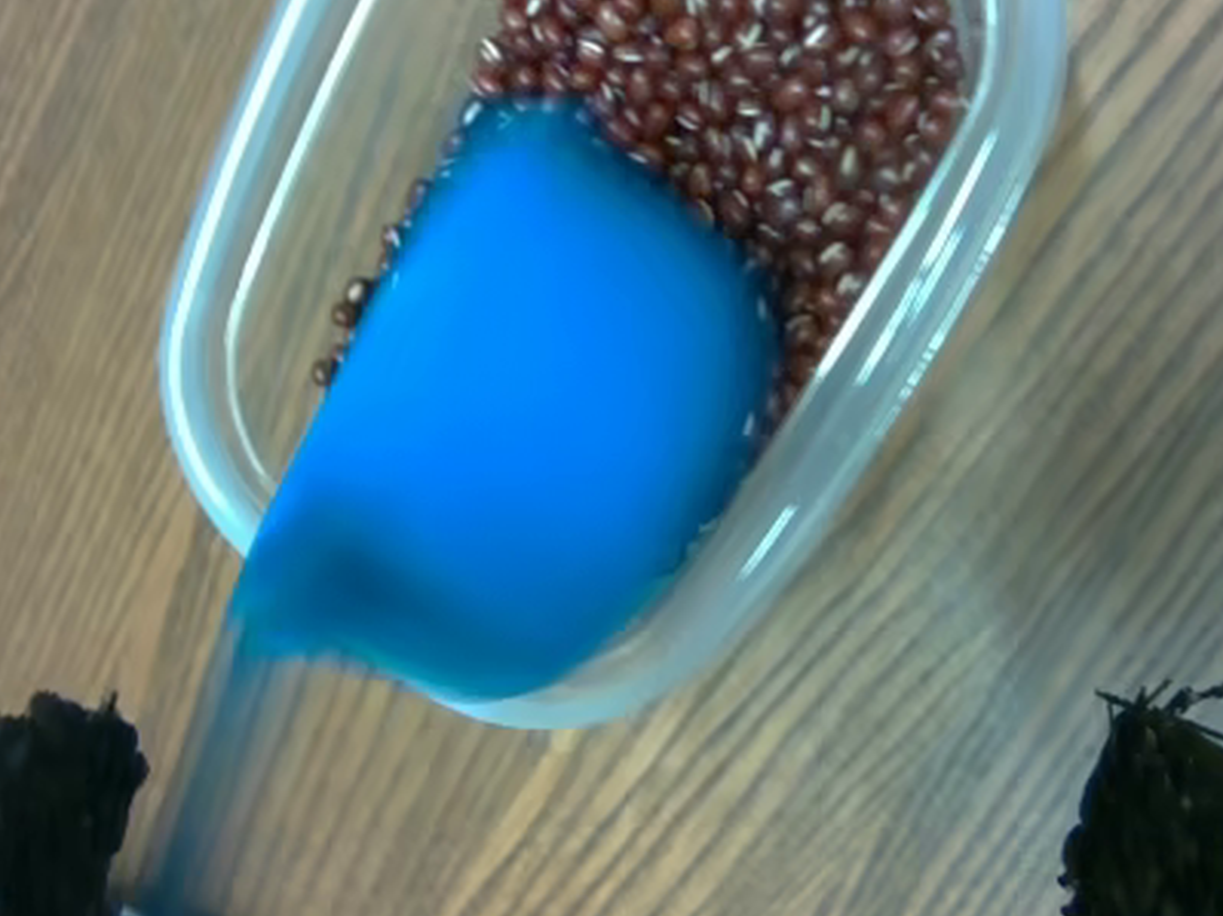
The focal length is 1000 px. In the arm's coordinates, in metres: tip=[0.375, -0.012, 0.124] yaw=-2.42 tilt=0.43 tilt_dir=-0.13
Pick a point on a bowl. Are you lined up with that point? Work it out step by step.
Bowl: at (384, 16)
Where the gripper would land: (740, 570)
Gap right in the picture ≈ -0.065 m
Gap up in the picture ≈ 0.091 m
Picture right, in the arm's axes = (cos(yaw), sin(yaw)) = (cos(-2.42), sin(-2.42)) = (-0.751, -0.661)
Picture up, in the arm's axes = (-sin(yaw), cos(yaw)) = (0.661, -0.751)
Move = gap right · picture right + gap up · picture up = -0.065 · (-0.751, -0.661) + 0.091 · (0.661, -0.751) = (0.109, -0.025) m
New position = tip + move = (0.375, -0.012) + (0.109, -0.025) = (0.484, -0.037) m
Distance to move = √(0.109² + (-0.025)²) = 0.112 m
Lined up (within 0.02 m)? 0.112 ≥ 0.02, so no
